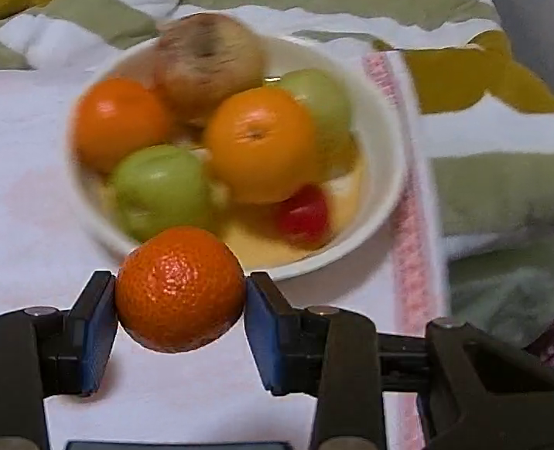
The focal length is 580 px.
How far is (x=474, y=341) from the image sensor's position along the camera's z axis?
93 mm

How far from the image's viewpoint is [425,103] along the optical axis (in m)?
0.548

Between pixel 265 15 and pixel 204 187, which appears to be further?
pixel 265 15

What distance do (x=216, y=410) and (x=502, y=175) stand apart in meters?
0.373

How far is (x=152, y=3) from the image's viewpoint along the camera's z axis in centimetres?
73.1

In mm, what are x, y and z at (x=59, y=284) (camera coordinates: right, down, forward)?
(-115, 34, 294)

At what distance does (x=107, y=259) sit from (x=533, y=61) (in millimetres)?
935

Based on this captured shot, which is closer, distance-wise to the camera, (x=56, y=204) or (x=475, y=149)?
(x=56, y=204)

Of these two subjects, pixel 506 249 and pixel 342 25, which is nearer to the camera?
pixel 506 249

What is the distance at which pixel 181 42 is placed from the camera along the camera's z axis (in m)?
0.323

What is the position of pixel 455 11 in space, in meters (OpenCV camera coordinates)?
(0.270, -0.299, 0.775)

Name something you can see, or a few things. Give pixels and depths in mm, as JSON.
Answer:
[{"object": "cream ceramic fruit bowl", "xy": [390, 145], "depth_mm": 335}]

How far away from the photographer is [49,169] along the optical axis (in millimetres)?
338

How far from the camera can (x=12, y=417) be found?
65 millimetres

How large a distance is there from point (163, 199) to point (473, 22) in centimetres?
64.1

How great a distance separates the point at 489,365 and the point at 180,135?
289 millimetres

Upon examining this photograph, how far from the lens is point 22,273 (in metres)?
0.294

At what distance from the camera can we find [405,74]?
0.425m
